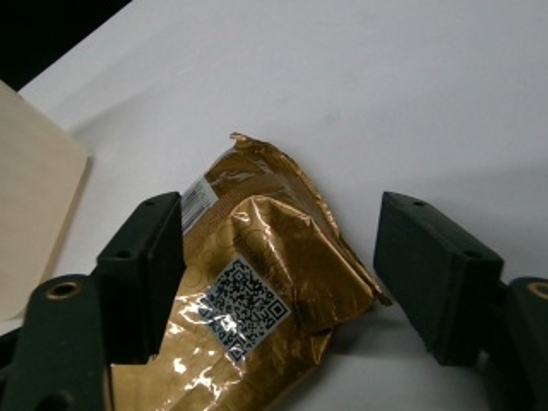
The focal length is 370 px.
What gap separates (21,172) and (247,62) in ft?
0.493

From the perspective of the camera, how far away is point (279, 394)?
0.088 metres

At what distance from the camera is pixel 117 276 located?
6.8cm

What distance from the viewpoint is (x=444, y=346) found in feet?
0.239

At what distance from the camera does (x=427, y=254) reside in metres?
0.076

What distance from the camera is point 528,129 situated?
0.110 meters

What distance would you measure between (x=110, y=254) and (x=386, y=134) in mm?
102

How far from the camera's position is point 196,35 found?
0.266 metres

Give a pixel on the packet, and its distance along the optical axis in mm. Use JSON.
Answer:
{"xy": [262, 257], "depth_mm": 90}

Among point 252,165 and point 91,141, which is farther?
point 91,141

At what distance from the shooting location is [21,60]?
52.00 inches

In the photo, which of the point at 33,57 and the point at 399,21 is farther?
the point at 33,57

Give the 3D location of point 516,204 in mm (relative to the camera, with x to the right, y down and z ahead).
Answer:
(64, 0, 102)

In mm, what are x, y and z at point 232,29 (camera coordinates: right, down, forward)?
(-27, -113, 238)

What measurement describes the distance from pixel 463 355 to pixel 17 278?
0.222m

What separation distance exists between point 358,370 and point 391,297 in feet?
0.075

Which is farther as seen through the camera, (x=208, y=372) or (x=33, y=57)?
(x=33, y=57)

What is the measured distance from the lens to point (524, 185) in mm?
103
